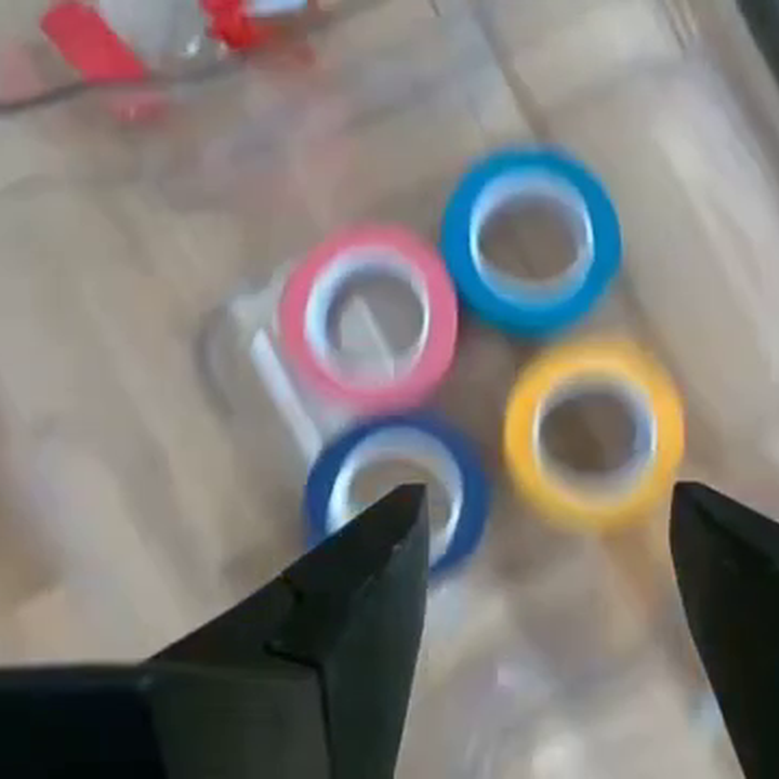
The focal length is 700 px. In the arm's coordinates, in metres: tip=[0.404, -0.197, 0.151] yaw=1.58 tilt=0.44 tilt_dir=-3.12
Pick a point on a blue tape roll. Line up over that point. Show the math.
Blue tape roll: pixel (531, 310)
Going straight down, the gripper lands at: (523, 473)
Gap right in the picture ≈ 0.003 m
Gap up in the picture ≈ 0.056 m
Picture right, in the arm's axes = (cos(yaw), sin(yaw)) = (cos(1.58), sin(1.58)) = (-0.009, 1.000)
Picture up, in the arm's axes = (-sin(yaw), cos(yaw)) = (-1.000, -0.009)
Move = gap right × picture right + gap up × picture up = 0.003 × (-0.009, 1.000) + 0.056 × (-1.000, -0.009) = (-0.056, 0.002) m
Goal = tip + move = (0.404, -0.197) + (-0.056, 0.002) = (0.348, -0.195) m
Distance to move = √((-0.056)² + 0.002²) = 0.056 m
Lined up already (within 0.02 m)? 0.056 ≥ 0.02, so no
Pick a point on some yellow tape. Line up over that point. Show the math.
Yellow tape: pixel (583, 507)
Going straight down, the gripper lands at: (523, 473)
Gap right in the picture ≈ 0.020 m
Gap up in the picture ≈ -0.010 m
Picture right, in the arm's axes = (cos(yaw), sin(yaw)) = (cos(1.58), sin(1.58)) = (-0.009, 1.000)
Picture up, in the arm's axes = (-sin(yaw), cos(yaw)) = (-1.000, -0.009)
Move = gap right × picture right + gap up × picture up = 0.020 × (-0.009, 1.000) + (-0.010) × (-1.000, -0.009) = (0.010, 0.020) m
Goal = tip + move = (0.404, -0.197) + (0.010, 0.020) = (0.414, -0.177) m
Distance to move = √(0.010² + 0.020²) = 0.022 m
Lined up already (within 0.02 m)? 0.022 ≥ 0.02, so no
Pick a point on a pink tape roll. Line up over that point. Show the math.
Pink tape roll: pixel (366, 249)
Going straight down, the gripper lands at: (523, 473)
Gap right in the picture ≈ -0.054 m
Gap up in the picture ≈ 0.077 m
Picture right, in the arm's axes = (cos(yaw), sin(yaw)) = (cos(1.58), sin(1.58)) = (-0.009, 1.000)
Picture up, in the arm's axes = (-sin(yaw), cos(yaw)) = (-1.000, -0.009)
Move = gap right × picture right + gap up × picture up = -0.054 × (-0.009, 1.000) + 0.077 × (-1.000, -0.009) = (-0.077, -0.055) m
Goal = tip + move = (0.404, -0.197) + (-0.077, -0.055) = (0.327, -0.252) m
Distance to move = √((-0.077)² + (-0.055)²) = 0.095 m
Lined up already (within 0.02 m)? 0.095 ≥ 0.02, so no
